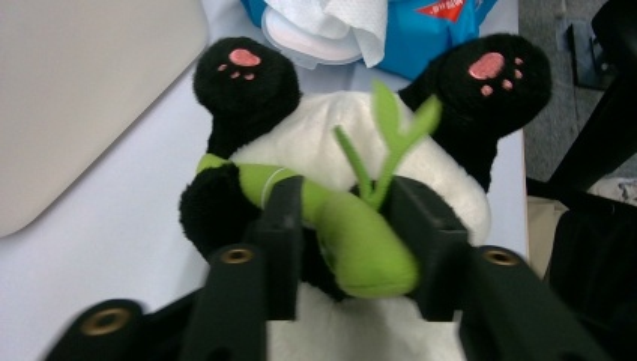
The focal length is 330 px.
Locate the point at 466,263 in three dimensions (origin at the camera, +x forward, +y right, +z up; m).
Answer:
(0.074, 0.034, -0.019)

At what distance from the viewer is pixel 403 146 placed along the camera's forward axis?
122 millimetres

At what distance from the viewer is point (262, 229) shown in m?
0.073

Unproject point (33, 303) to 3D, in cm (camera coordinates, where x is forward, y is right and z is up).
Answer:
(21.7, -19.1, -8.2)

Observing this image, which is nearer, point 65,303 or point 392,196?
point 392,196

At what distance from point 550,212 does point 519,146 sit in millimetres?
156

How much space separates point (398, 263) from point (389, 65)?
228 mm

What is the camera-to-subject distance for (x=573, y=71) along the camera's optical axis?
1126mm

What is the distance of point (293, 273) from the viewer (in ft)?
0.247

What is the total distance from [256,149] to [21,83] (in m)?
0.143

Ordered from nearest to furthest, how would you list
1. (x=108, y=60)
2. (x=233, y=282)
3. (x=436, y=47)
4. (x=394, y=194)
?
(x=233, y=282) < (x=394, y=194) < (x=108, y=60) < (x=436, y=47)

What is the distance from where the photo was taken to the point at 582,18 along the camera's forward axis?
1216mm

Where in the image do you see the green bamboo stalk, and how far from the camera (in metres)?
[353,241], 0.089 metres

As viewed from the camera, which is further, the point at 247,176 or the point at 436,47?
the point at 436,47

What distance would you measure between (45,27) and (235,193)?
0.492 feet

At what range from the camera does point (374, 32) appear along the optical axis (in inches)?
7.90

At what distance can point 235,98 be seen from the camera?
0.429 feet

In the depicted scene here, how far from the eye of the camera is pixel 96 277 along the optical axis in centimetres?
22.4
